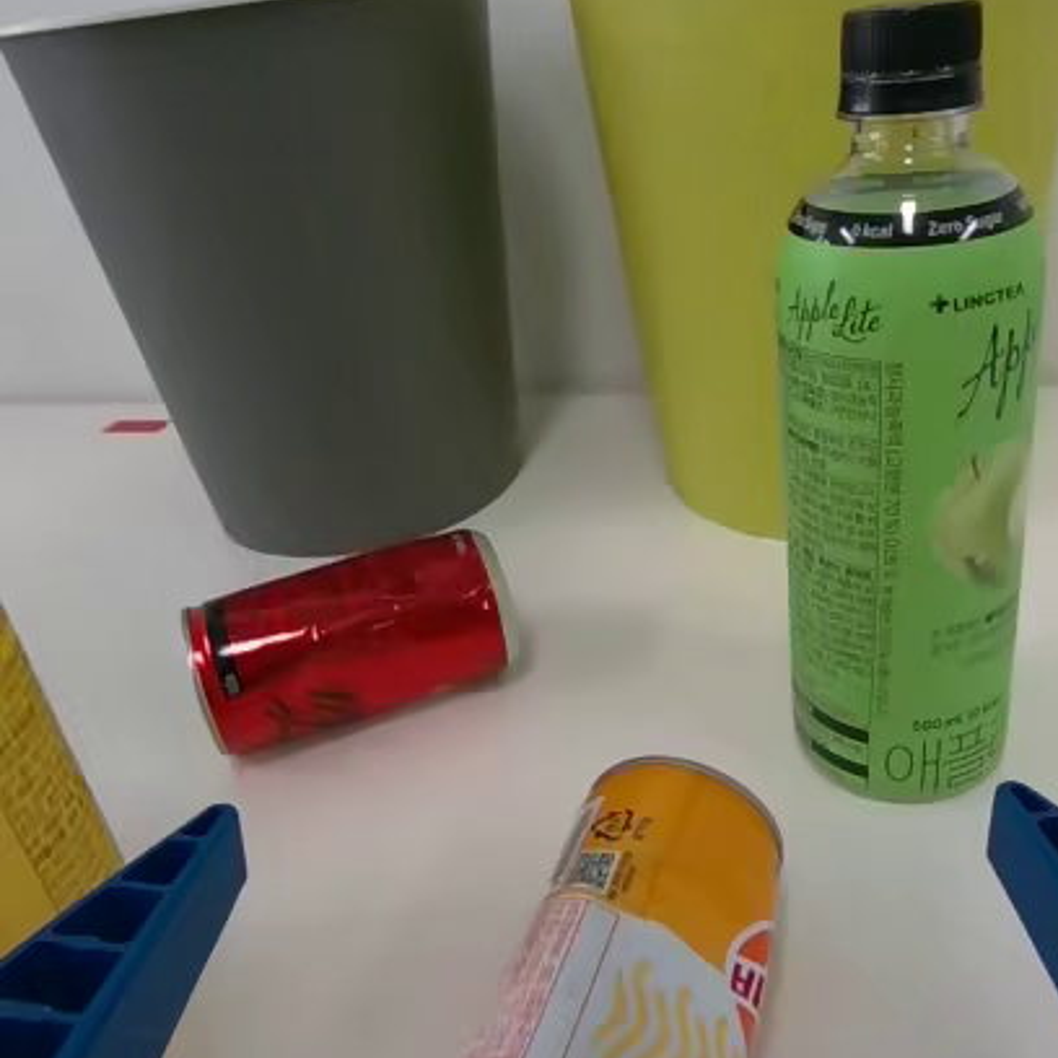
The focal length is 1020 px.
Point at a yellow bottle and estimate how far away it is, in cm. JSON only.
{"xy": [40, 787], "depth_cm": 21.3}
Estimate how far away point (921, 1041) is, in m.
0.23
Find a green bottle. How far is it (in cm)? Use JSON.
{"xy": [908, 426], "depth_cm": 23.6}
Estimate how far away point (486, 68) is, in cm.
43.1
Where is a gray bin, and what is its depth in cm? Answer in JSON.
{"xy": [312, 255], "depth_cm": 39.8}
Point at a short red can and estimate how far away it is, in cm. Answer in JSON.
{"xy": [351, 636], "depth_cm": 33.1}
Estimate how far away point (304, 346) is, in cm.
41.8
